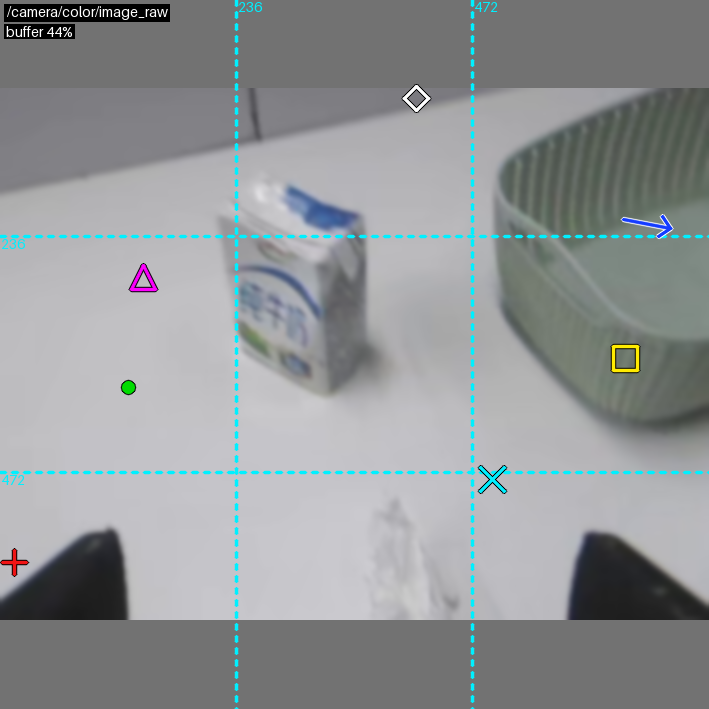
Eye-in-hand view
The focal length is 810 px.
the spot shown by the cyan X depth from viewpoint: 36 centimetres
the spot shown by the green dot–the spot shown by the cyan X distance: 18 centimetres
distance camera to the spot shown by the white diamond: 57 centimetres
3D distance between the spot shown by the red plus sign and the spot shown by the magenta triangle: 16 centimetres
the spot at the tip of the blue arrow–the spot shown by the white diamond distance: 21 centimetres
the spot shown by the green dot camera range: 39 centimetres
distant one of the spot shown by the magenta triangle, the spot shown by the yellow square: the spot shown by the magenta triangle
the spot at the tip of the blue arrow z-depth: 45 centimetres
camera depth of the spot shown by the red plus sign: 34 centimetres
